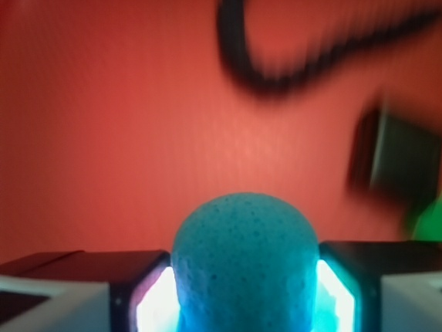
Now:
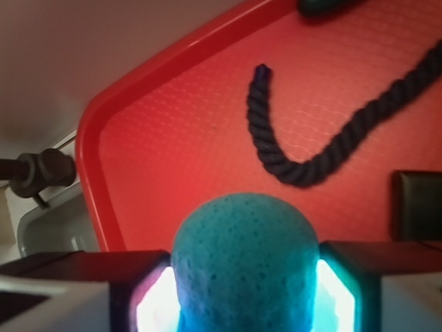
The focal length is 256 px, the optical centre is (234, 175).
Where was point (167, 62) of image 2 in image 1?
out of view
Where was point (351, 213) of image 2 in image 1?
[316, 158]
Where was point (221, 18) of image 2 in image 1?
out of view
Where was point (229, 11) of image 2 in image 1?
out of view
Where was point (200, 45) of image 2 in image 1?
out of view
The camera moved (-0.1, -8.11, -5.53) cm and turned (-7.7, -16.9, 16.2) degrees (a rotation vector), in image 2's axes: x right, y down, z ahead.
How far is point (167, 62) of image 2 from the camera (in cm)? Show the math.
In image 1: out of view, so can't triangulate
Depth by eye ~ 24.0 cm
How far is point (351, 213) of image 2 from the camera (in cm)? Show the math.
In image 1: (316, 158)
Lens distortion: small
With the camera's turn undone = (316, 158) rotated by (7.7, 16.9, -16.2) degrees = (398, 79)
Parallax in y = 79 - 213 = -134 px
Pixels from centre = 79 - 175 = -96 px
Depth = (focal length * move down - pixels from centre * move ahead) / parallax = (256 * (-8.11) - (-96) * (-5.53)) / (-134) = (-2076.16 - 530.88) / (-134) = -2607.04 / (-134) = 19.5 cm
